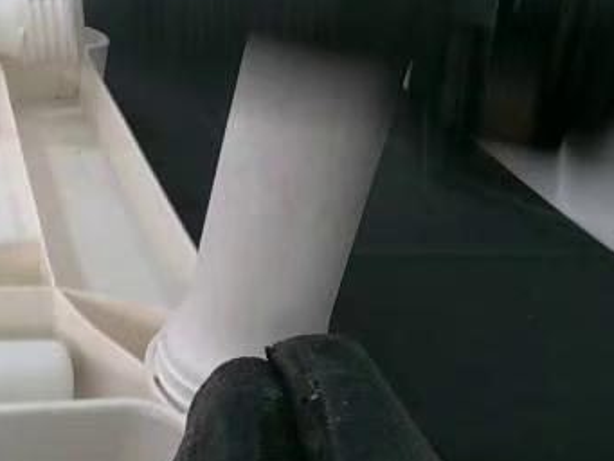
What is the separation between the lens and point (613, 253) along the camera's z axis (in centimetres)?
44.8

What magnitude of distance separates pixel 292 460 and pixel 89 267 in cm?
20.5

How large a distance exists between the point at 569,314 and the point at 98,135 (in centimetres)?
24.4

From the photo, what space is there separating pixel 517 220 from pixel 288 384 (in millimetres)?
397

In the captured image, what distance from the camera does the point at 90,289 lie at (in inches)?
9.66

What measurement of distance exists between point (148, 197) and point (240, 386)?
211mm

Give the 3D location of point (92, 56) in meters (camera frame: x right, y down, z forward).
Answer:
(-0.107, -0.086, 0.366)

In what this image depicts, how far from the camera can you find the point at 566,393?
0.31 meters

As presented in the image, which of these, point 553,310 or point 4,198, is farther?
point 553,310

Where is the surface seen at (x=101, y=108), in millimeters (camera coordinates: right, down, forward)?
(-98, -58, 349)

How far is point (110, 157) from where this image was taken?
32.7 cm

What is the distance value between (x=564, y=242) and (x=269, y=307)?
321 mm

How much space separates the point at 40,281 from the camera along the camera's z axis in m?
0.21

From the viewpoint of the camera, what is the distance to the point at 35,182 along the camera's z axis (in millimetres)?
302

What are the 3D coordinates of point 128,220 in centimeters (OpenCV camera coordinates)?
(-7.1, -0.3, 28.9)

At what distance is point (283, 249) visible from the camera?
163mm

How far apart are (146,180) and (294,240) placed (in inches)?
5.42

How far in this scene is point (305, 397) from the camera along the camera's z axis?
0.08m

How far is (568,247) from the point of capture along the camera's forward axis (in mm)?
439
